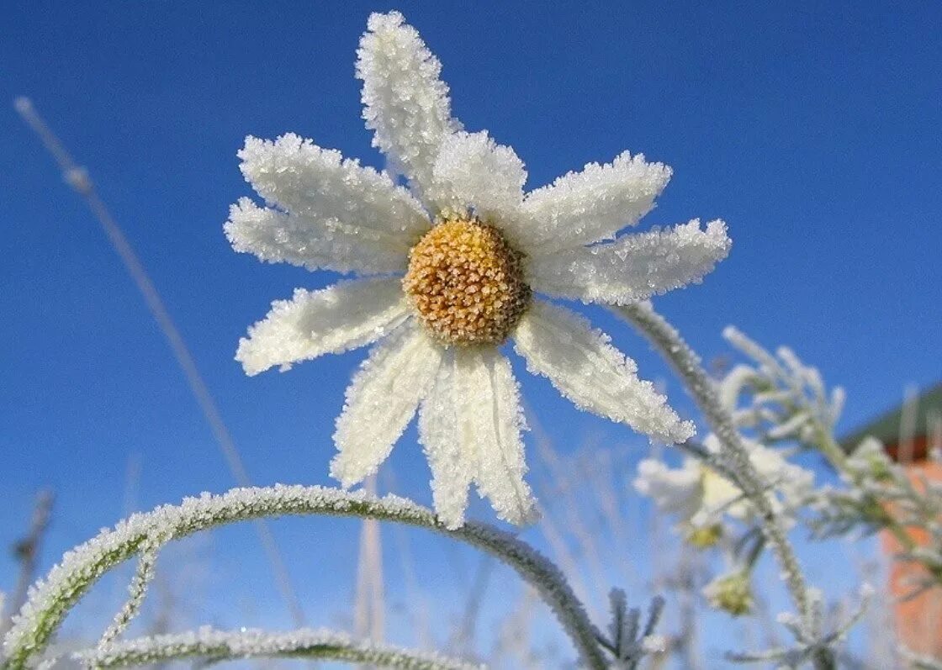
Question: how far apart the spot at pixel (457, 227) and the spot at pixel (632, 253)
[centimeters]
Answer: ~1.4 centimeters

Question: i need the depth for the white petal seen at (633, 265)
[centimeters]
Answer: ~10.5 centimeters

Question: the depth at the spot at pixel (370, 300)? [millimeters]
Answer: ~115 millimeters

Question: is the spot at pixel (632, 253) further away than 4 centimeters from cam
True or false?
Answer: True

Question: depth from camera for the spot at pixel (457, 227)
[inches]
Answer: ~4.4 inches

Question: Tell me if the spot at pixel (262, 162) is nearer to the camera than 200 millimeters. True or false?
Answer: True

